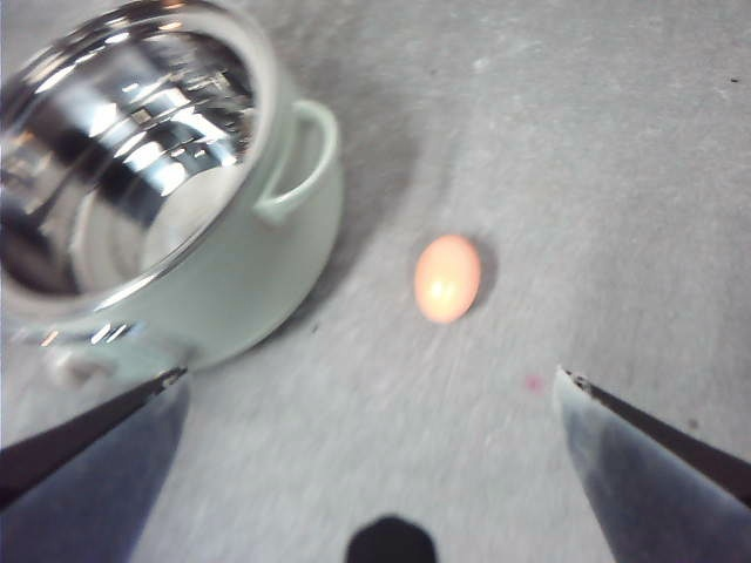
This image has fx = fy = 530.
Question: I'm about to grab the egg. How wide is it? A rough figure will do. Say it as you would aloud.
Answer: forty-three millimetres

